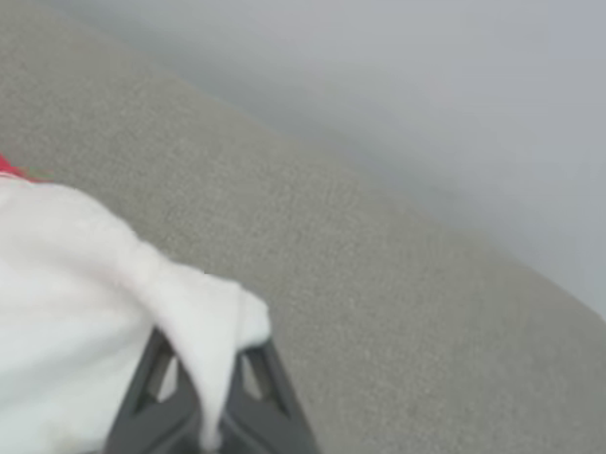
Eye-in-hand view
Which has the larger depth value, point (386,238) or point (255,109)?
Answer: point (255,109)
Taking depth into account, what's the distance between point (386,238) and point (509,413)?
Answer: Looks like 13.5 cm.
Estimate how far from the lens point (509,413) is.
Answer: Roughly 41.9 cm from the viewpoint.
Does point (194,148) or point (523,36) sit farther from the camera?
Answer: Point (523,36) sits farther back.
